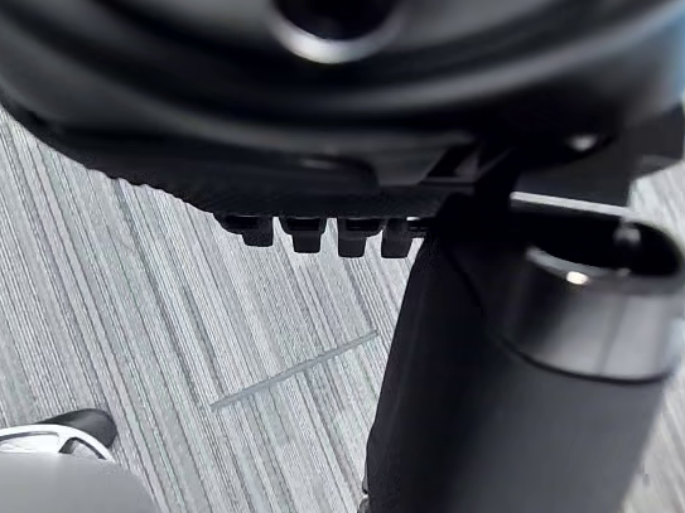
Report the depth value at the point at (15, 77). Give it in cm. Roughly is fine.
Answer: 5 centimeters
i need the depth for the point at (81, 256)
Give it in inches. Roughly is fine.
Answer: 21 inches
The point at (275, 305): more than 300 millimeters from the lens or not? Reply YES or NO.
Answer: YES
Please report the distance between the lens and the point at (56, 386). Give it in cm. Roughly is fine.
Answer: 49 centimeters
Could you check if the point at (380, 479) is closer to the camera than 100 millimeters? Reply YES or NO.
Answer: YES
